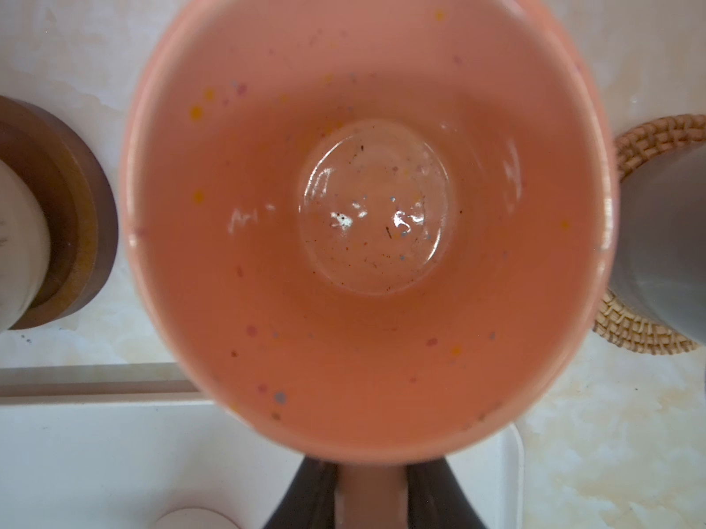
the point at <35, 371> distance from viewpoint: 18.2 centimeters.
the point at <205, 361> distance from viewpoint: 6.2 centimeters.
the point at <159, 436> distance from viewpoint: 18.0 centimeters.
the point at <667, 394> distance from viewpoint: 15.0 centimeters.
the point at <427, 423> distance from viewpoint: 6.4 centimeters.
the point at <71, 231> distance from viewpoint: 15.4 centimeters.
